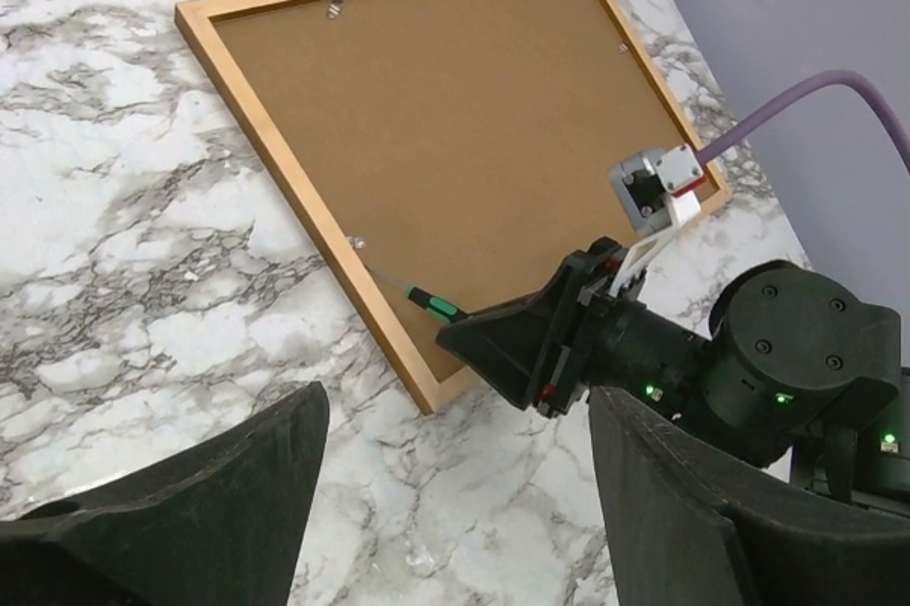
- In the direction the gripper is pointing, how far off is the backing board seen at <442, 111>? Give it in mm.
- About 378 millimeters, forward only.
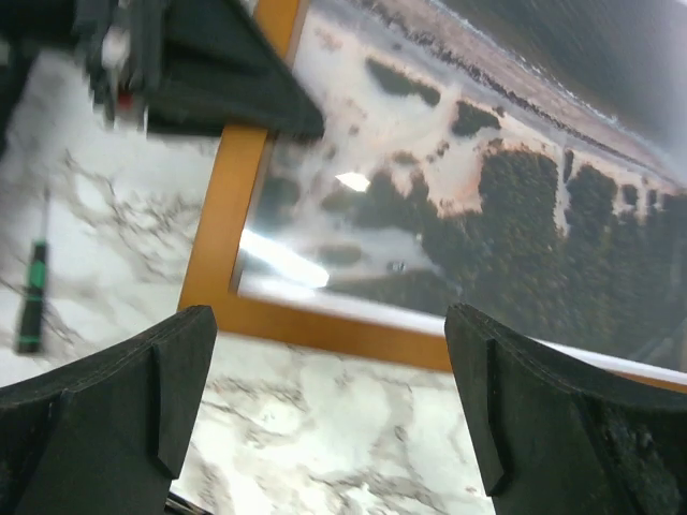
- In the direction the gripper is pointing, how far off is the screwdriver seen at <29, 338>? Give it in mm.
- About 97 millimeters, forward only.
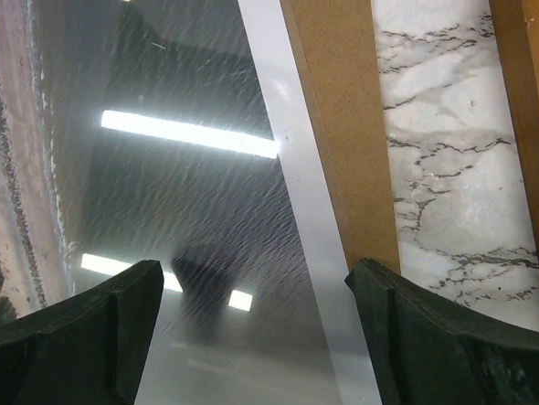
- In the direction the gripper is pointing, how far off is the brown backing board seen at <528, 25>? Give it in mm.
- About 50 millimeters, forward only.
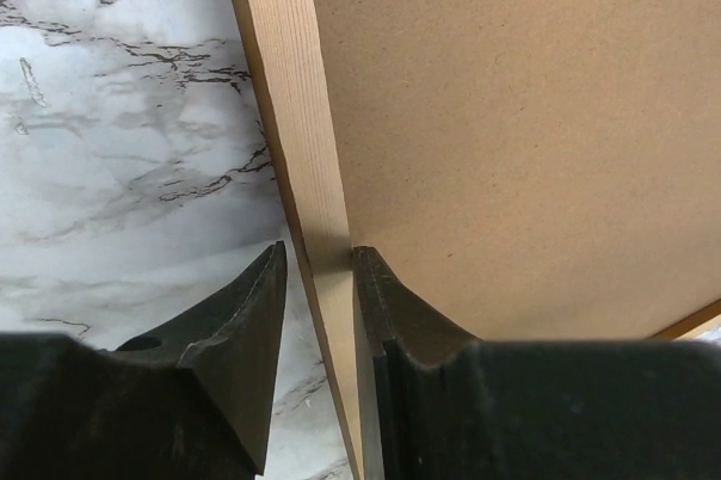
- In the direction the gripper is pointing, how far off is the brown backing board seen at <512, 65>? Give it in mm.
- About 44 millimeters, forward only.
